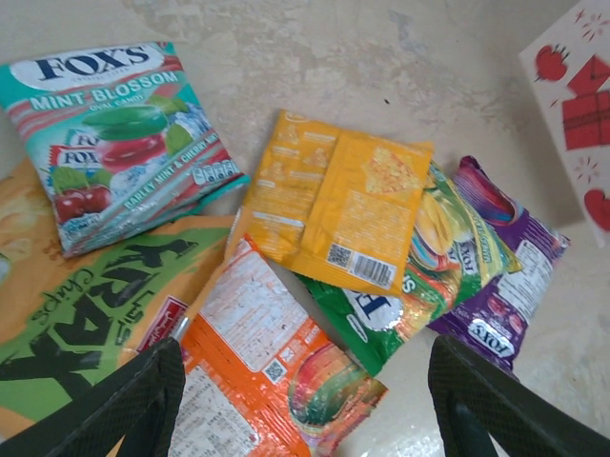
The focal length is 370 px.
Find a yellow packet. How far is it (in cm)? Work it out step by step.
Position in the image: (356, 237)
Edges: (315, 199), (414, 222)
Size in the image = √((414 - 315)² + (222 - 199)²) = 102 px
Real size ≈ 7.4 cm
Distance from the camera = focal length × real size / size in the image = 370 × 7.4 / 102 = 26.8 cm
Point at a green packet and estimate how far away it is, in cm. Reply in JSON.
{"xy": [456, 252], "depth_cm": 28.8}
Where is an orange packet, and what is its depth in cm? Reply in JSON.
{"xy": [272, 389], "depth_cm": 23.1}
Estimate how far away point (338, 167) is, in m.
0.28
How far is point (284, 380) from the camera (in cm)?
23.5
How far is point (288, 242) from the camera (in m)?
0.27
